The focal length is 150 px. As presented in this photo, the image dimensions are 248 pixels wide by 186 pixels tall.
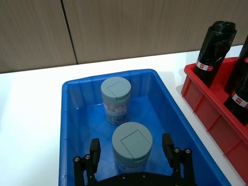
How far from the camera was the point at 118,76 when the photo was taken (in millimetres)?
285

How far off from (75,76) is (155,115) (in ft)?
0.750

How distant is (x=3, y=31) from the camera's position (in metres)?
0.339

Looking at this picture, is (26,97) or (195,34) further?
(195,34)

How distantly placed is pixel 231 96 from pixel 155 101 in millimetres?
123

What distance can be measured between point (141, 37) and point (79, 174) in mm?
375

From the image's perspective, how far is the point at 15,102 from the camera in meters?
0.333

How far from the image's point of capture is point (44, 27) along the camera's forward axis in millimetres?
353

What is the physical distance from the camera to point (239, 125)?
210mm

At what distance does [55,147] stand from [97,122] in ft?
0.270

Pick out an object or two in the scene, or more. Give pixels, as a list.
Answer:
- blue box (71,101)

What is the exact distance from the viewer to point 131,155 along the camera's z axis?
0.541ft

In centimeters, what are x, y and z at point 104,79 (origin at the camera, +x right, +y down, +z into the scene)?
(-3.7, -2.1, 28.2)

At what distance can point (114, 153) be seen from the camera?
0.588ft

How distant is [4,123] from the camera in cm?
29.4

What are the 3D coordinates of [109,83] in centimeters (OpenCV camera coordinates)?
(-2.5, -1.2, 24.7)

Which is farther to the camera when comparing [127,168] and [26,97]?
[26,97]
